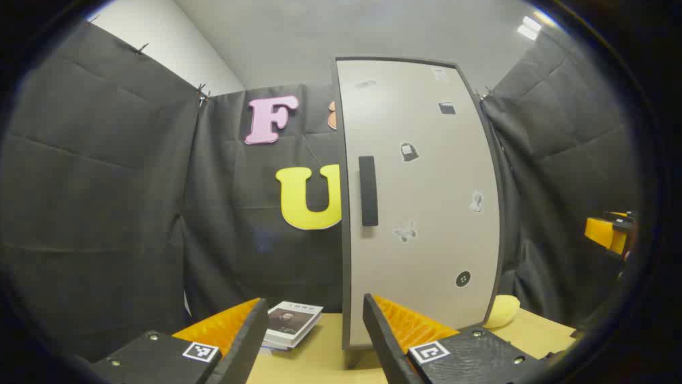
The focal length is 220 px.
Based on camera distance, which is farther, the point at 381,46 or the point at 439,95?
the point at 381,46

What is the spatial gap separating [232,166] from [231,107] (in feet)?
1.541

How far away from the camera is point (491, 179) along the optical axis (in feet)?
1.272

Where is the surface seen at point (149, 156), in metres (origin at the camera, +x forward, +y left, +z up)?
(0.707, 0.892, 0.202)

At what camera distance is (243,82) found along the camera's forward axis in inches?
98.84

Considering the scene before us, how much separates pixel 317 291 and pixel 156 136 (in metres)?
1.196

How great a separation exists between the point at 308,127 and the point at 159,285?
1207mm

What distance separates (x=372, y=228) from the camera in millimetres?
425

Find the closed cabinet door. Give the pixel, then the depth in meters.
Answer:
(418,201), 0.415 meters

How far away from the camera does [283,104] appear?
45.27 inches

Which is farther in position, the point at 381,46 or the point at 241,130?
the point at 381,46

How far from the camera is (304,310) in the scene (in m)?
0.680

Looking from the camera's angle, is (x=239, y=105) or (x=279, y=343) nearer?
(x=279, y=343)

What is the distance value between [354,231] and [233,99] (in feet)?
4.123

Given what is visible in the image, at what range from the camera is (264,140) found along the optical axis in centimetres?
108.8

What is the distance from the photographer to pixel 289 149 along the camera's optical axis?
3.557ft

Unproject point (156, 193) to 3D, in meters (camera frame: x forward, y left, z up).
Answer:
(0.740, 0.860, -0.003)

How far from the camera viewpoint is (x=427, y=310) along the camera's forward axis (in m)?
0.367
